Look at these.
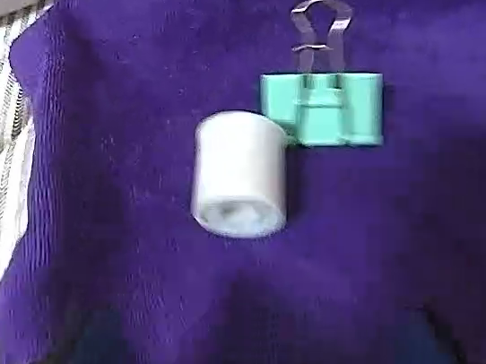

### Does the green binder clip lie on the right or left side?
Right.

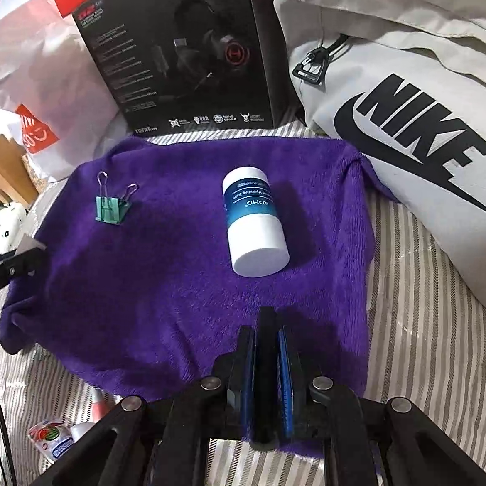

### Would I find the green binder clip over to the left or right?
Left.

